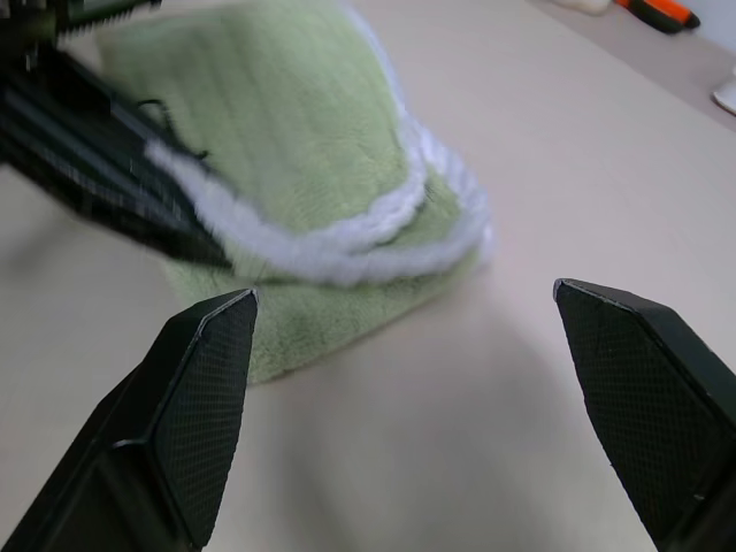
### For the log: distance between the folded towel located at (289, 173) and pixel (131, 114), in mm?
55 mm

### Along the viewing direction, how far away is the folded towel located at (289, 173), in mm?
162 mm

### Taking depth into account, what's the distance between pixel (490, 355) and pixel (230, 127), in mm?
125 mm

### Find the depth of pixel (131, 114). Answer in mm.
122 mm

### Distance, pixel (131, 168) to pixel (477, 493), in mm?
125 mm

